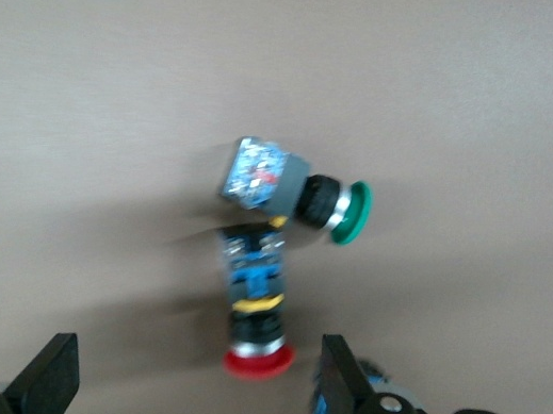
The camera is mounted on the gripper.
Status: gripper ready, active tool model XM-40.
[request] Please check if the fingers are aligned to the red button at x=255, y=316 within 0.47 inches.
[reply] no
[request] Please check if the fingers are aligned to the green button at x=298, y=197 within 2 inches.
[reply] no
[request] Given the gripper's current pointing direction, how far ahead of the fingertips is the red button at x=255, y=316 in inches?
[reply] 2.0 inches
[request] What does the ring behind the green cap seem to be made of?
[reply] It seems to be made of shiny silver metal.
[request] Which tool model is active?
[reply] XM-40
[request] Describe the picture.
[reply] Two push-button switches, one with a green cap and one with a red cap, lie on a plain greyish surface, with black gripper parts at the bottom edge.
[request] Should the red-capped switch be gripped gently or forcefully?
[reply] Gently
